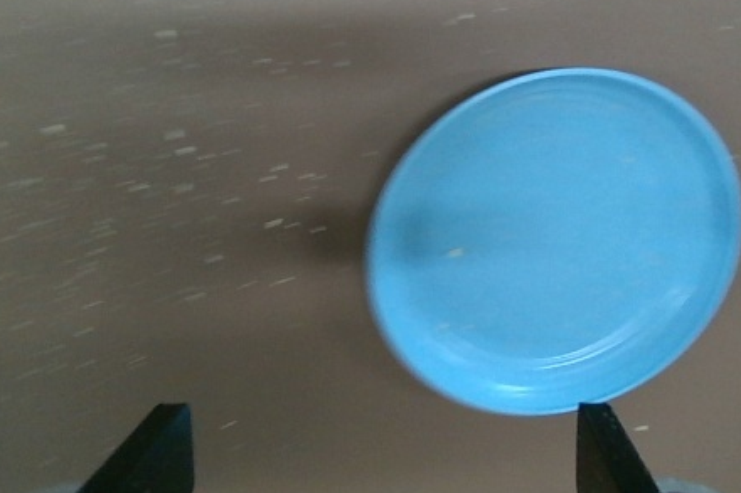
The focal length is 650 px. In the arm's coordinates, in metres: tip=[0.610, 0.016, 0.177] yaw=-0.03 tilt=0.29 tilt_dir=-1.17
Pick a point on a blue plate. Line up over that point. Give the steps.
Blue plate: at (559, 241)
Where the gripper would land: (361, 168)
Offset right in the image ≈ 0.105 m
Offset up in the image ≈ -0.047 m
Image right, in the arm's axes = (cos(yaw), sin(yaw)) = (cos(-0.03), sin(-0.03)) = (1.000, -0.030)
Image up, in the arm's axes = (-sin(yaw), cos(yaw)) = (0.030, 1.000)
Move = offset right × image right + offset up × image up = 0.105 × (1.000, -0.030) + (-0.047) × (0.030, 1.000) = (0.104, -0.050) m
Target = tip + move = (0.610, 0.016) + (0.104, -0.050) = (0.714, -0.034) m
Length of the move = √(0.104² + (-0.050)²) = 0.115 m
Lined up before moving (within 0.02 m)? 0.115 ≥ 0.02, so no
